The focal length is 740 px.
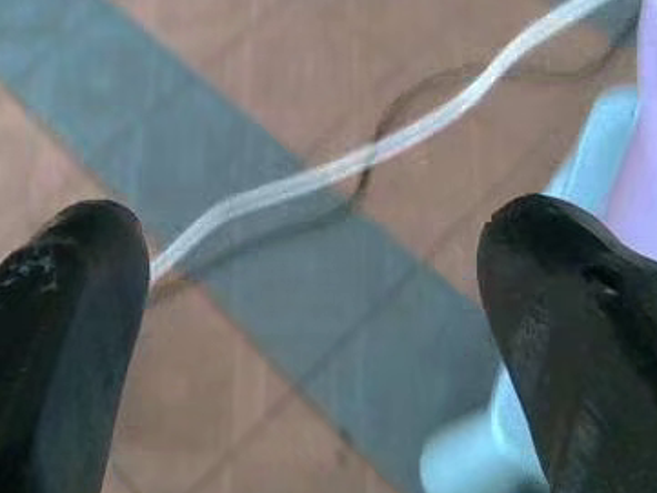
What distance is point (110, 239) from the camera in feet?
0.285

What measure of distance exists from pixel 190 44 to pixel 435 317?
0.457 metres

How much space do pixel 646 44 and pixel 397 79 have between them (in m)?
0.697

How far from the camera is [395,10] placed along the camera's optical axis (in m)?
0.909

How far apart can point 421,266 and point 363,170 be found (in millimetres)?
131

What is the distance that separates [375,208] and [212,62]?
0.926 ft

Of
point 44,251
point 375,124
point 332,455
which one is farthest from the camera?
point 375,124

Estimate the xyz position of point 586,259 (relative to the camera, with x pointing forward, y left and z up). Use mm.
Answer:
(81, -27, -1)

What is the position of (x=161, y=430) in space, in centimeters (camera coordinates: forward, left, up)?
(76.1, 17.4, -19.1)

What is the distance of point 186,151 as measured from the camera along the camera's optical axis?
868 millimetres

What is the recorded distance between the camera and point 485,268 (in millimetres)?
108

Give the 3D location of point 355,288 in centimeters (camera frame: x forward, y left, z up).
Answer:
(80.1, -2.7, -4.5)

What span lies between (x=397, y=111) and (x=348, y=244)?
0.173 m

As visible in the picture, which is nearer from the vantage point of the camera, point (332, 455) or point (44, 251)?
point (44, 251)

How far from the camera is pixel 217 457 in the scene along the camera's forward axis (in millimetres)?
749

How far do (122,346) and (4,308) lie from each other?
0.028 metres

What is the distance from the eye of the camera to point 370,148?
854 mm

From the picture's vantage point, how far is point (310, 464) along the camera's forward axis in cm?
74.3

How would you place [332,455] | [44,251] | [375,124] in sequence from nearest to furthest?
1. [44,251]
2. [332,455]
3. [375,124]

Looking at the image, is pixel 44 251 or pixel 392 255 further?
pixel 392 255

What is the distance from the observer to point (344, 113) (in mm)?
869

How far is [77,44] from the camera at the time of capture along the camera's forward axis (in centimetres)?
92.6

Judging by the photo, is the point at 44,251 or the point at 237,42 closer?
the point at 44,251
